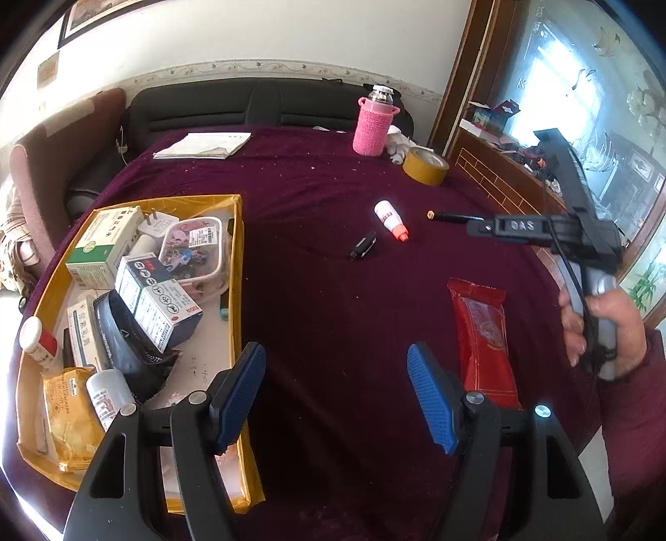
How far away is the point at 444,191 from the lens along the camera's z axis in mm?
526

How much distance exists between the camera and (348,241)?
324mm

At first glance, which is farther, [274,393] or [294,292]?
[294,292]

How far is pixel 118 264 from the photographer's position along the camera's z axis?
7.67 inches

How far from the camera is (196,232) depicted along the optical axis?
23.0cm

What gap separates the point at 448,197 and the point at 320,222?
1.096 feet

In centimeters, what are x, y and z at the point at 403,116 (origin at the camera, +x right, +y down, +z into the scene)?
(45.3, -107.4, 136.5)

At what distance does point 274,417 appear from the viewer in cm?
16.8

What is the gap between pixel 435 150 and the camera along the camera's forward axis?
60.82 inches

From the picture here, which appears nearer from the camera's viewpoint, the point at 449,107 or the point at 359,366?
the point at 359,366

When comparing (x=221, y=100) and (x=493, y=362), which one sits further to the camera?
(x=221, y=100)

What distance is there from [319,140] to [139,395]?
649mm

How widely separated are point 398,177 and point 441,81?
1649 millimetres

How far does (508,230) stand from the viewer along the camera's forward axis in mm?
173

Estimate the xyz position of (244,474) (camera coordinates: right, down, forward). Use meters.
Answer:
(-0.049, 0.105, 0.103)

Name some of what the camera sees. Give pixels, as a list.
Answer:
- clear plastic tub [195, 258]
- shallow cardboard tray [237, 266]

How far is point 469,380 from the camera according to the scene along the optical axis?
0.20 meters

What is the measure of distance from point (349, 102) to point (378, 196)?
1.28 meters
